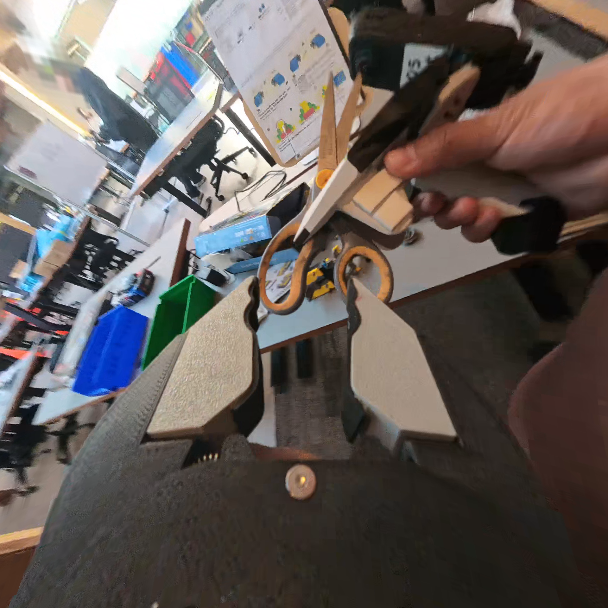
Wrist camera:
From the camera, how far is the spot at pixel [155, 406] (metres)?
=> 0.07 metres
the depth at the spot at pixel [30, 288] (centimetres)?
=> 326 centimetres
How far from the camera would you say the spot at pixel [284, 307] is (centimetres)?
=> 19 centimetres
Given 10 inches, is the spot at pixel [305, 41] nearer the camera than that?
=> no
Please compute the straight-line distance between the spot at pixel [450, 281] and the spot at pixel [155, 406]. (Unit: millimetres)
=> 504 millimetres
